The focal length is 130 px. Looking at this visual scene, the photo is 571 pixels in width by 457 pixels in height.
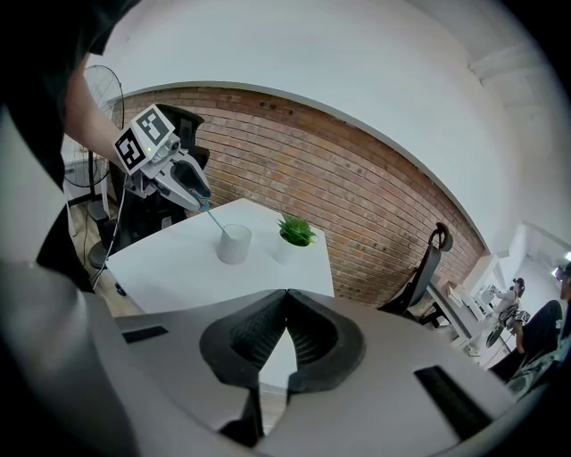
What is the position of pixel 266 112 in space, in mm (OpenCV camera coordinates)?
(-126, -721, 700)

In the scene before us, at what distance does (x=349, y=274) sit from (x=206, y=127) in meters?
1.630

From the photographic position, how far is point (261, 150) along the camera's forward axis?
0.797 m

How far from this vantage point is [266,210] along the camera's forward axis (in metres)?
0.872

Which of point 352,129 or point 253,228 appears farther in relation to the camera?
point 352,129

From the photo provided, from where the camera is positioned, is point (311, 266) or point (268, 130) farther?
point (268, 130)

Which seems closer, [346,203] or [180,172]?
[180,172]

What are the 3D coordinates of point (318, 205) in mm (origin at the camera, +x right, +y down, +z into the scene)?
(221, -137, 892)

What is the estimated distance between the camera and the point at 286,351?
0.709 ft

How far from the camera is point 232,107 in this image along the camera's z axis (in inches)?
27.40

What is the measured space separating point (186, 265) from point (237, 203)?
1.856ft

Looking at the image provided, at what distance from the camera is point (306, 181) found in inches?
33.17

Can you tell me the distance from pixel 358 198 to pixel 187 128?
1.018 metres

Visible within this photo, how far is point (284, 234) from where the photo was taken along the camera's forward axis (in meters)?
0.434

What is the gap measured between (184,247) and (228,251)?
150 millimetres

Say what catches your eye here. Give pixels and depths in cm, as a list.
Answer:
- cup [233,245]: 34.4 cm

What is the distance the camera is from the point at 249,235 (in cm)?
37.5

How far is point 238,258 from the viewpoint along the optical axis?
0.372 metres
